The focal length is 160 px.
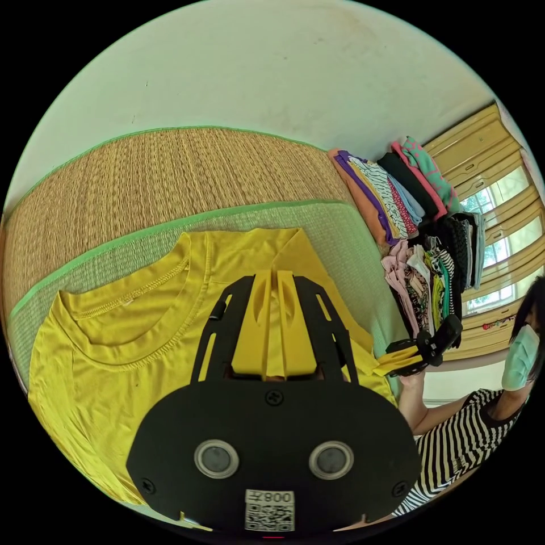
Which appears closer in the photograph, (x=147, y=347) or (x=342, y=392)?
(x=342, y=392)

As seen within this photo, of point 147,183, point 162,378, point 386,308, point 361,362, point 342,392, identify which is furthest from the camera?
point 386,308

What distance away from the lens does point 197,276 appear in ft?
0.587

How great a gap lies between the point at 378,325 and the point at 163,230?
0.486 m

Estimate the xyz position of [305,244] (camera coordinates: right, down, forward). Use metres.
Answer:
(0.056, -0.057, 0.279)

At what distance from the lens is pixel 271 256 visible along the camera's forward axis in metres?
0.238

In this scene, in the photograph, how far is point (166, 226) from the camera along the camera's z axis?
177 millimetres

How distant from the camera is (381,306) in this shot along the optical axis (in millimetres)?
375

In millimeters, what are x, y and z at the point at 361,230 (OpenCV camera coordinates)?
(255, -134, 414)

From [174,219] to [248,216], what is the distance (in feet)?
0.370

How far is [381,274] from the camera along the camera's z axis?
1.350ft

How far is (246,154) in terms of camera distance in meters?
0.275

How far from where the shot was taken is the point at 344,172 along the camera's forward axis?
1.411 feet

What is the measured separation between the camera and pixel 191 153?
0.706ft

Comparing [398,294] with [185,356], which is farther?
[398,294]

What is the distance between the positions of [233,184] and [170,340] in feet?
0.825

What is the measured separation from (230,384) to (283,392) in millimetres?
20

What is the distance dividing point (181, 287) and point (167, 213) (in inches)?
4.22

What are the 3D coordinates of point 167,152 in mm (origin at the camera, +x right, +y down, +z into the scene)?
(-187, -219, 192)

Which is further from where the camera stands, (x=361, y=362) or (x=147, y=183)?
(x=361, y=362)

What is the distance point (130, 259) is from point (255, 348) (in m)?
0.189

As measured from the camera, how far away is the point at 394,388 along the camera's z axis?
0.325 meters

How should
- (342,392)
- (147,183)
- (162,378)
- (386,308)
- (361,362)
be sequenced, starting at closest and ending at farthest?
(342,392) < (162,378) < (147,183) < (361,362) < (386,308)
